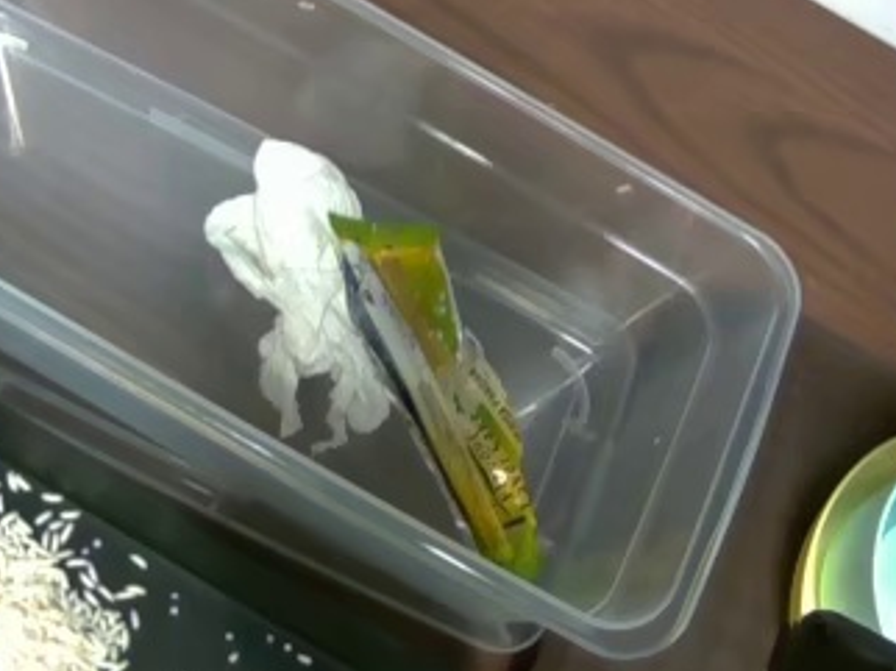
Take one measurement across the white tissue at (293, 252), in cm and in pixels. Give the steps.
True size: about 10.4 cm
Edges: (258, 153), (359, 433)
Size in the image = sqrt((359 - 258)^2 + (433 - 153)^2) = 298 px
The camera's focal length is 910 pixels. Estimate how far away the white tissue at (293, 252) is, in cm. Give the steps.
Distance from the camera = focal length * true size / size in the image = 910 * 10.4 / 298 = 31.8 cm
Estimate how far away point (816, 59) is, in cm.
45.4
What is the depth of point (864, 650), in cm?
8.0
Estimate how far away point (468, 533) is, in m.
0.30
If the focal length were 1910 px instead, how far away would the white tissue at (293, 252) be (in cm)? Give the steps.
Distance from the camera = focal length * true size / size in the image = 1910 * 10.4 / 298 = 66.7 cm
